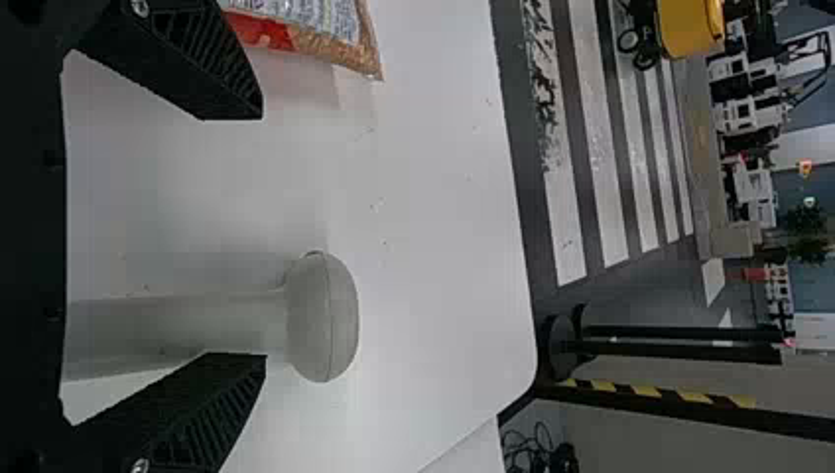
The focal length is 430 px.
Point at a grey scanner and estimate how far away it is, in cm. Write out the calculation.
Pixel: (323, 316)
Endpoints: (320, 251), (324, 381)
Apparent size = √((324 - 320)² + (381 - 251)²) = 130 px
Real size ≈ 6.3 cm
Depth = focal length · real size / apparent size = 430 · 6.3 / 130 = 20.8 cm
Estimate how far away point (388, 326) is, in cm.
32.5
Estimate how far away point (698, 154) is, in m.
5.927
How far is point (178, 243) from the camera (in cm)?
22.1
